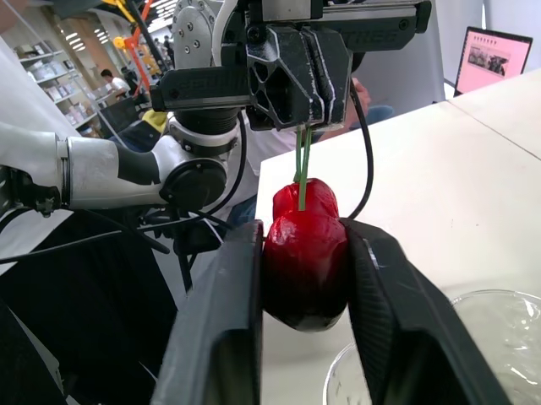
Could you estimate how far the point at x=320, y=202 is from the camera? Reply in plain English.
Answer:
The camera is 0.097 m from the point at x=320, y=202.
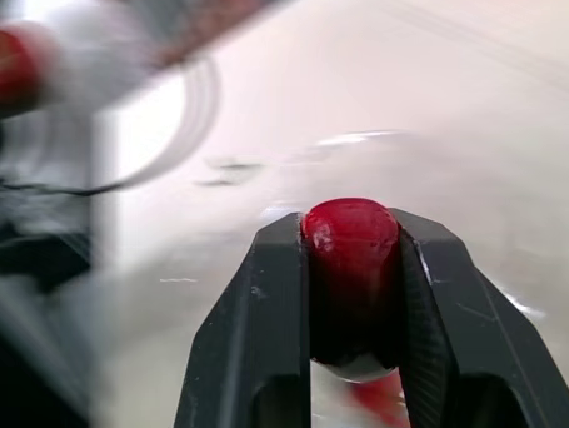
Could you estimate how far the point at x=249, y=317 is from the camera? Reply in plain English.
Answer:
The camera is 0.064 m from the point at x=249, y=317.
